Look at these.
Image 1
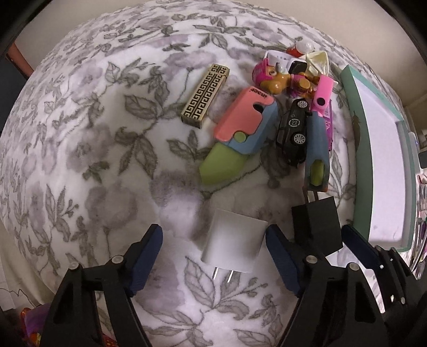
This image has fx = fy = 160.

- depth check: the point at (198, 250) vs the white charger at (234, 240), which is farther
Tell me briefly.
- That would be the point at (198, 250).
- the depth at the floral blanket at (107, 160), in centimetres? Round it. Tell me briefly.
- 14 centimeters.
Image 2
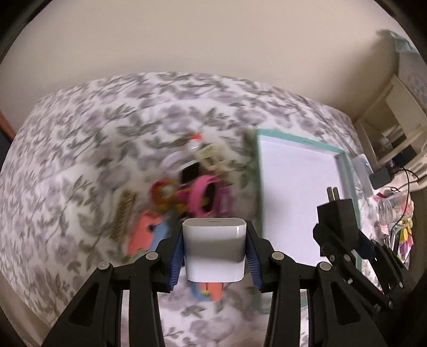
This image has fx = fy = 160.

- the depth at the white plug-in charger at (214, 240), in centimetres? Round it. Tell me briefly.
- Looks like 10 centimeters.
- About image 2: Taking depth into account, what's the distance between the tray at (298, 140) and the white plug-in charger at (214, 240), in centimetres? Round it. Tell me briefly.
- About 28 centimeters apart.
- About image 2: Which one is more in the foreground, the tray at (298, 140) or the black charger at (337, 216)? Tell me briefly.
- The black charger is closest.
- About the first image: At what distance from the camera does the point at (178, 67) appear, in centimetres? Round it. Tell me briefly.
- Depth: 16 centimeters.
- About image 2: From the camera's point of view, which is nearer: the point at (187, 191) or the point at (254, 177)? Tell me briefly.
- the point at (187, 191)
